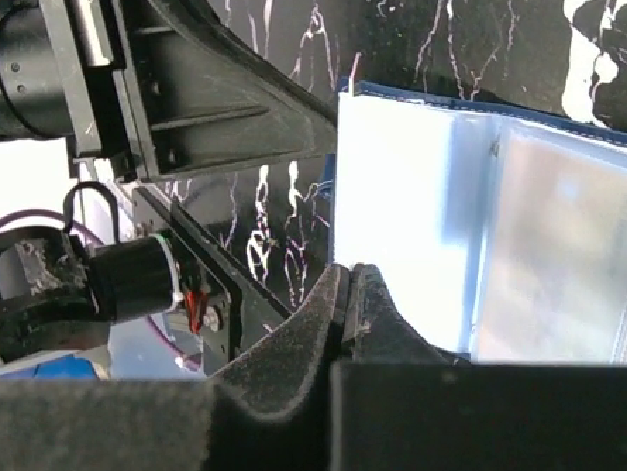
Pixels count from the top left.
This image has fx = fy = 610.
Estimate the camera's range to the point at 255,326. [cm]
43.2
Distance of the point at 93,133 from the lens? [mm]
252
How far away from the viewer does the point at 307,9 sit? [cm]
29.5
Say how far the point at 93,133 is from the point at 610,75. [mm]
193
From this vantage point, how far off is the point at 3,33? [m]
0.261
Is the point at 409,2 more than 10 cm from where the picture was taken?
Yep.
